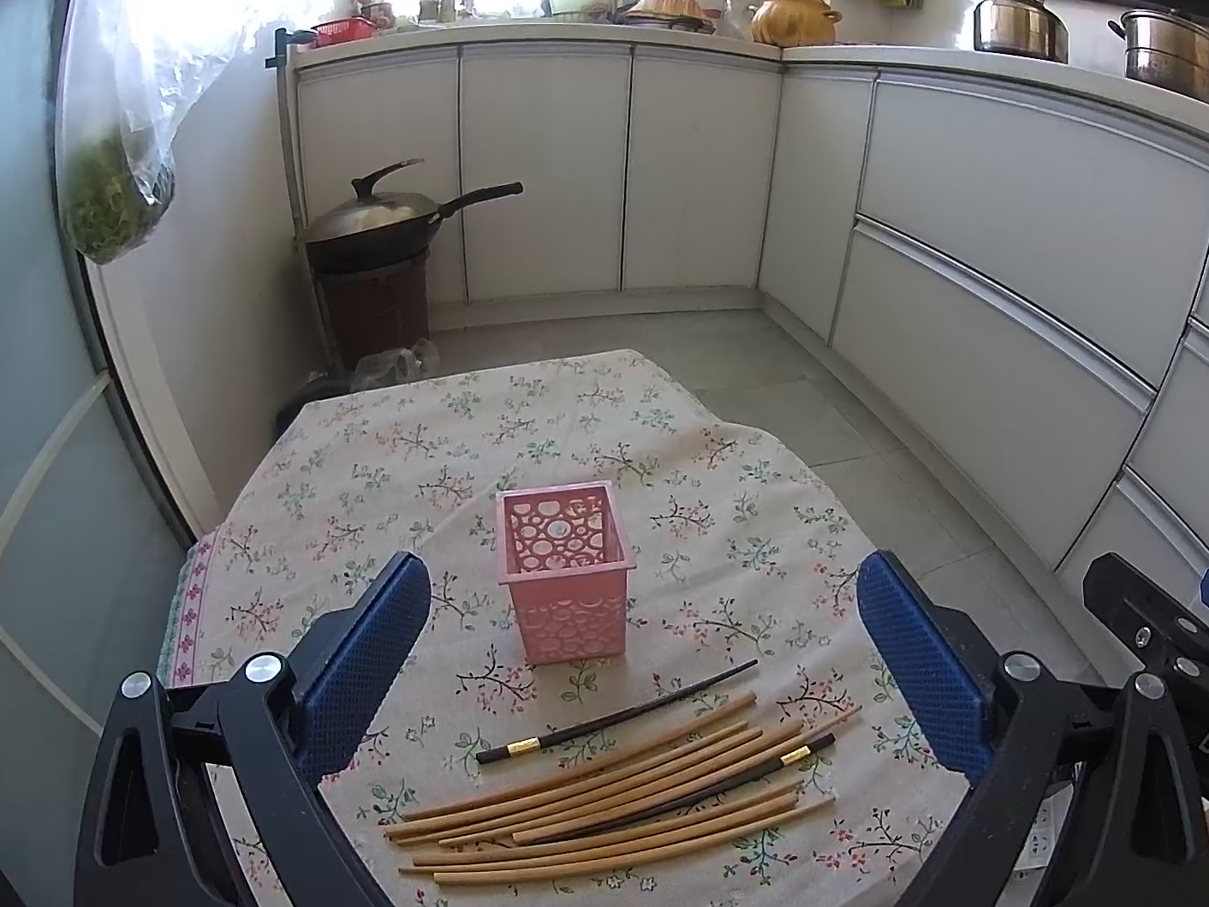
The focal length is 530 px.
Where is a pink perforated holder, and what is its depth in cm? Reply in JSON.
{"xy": [562, 545], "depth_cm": 35.4}
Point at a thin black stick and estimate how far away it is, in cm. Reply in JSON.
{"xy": [644, 707], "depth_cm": 30.7}
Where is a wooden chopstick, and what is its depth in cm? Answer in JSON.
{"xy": [739, 704], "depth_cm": 30.7}
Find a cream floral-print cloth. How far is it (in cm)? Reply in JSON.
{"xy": [748, 553], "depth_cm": 43.0}
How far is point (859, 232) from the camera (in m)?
1.012
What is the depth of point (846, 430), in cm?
106.5
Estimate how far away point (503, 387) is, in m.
0.609
